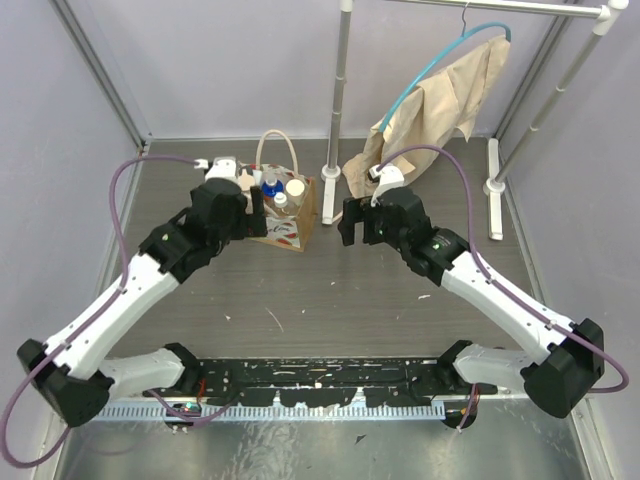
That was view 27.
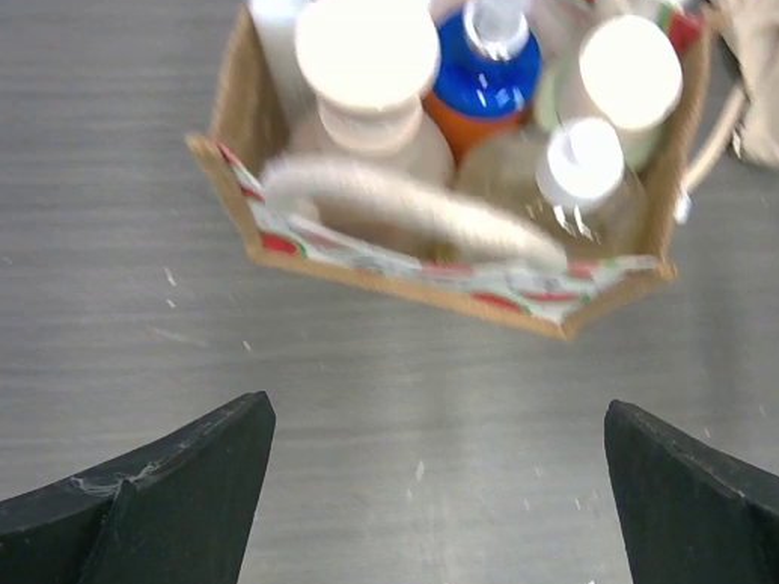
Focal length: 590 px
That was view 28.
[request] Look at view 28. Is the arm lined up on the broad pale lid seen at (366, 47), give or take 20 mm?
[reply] No.
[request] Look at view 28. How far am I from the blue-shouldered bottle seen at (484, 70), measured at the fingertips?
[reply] ~182 mm.
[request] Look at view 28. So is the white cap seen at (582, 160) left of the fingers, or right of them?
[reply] Right.
